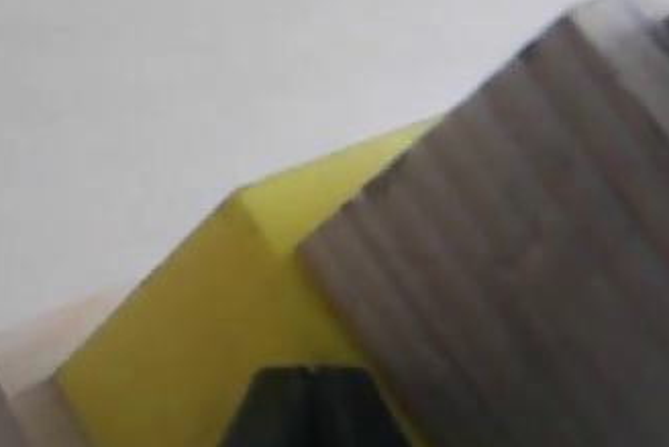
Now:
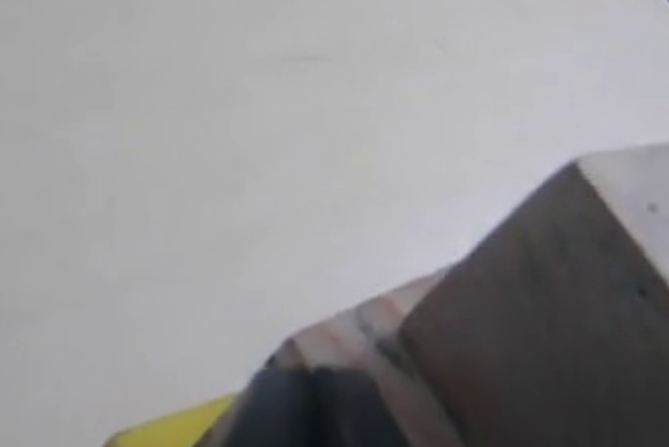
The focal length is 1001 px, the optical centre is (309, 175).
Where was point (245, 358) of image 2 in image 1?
hidden
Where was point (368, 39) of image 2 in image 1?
out of view
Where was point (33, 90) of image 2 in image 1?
out of view
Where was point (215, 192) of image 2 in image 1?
[258, 19]
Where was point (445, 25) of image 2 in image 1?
out of view
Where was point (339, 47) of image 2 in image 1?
out of view
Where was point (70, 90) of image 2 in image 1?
out of view
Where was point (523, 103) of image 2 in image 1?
out of view
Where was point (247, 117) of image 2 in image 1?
out of view
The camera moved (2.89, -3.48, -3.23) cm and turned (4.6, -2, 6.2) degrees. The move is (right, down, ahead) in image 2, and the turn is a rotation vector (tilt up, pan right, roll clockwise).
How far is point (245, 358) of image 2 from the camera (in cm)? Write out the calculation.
Match in image 1: hidden, so can't triangulate
Estimated depth ≈ 37.6 cm
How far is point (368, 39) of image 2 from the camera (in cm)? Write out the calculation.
Match in image 1: out of view, so can't triangulate
Estimated depth ≈ 57.1 cm
